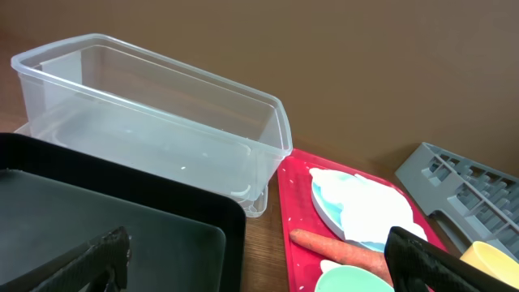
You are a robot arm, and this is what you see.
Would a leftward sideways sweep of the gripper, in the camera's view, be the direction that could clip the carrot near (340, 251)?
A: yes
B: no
B: no
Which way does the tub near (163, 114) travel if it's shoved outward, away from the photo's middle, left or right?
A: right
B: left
B: left
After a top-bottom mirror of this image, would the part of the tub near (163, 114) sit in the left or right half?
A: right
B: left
B: left
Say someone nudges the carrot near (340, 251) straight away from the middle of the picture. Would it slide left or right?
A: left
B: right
B: right
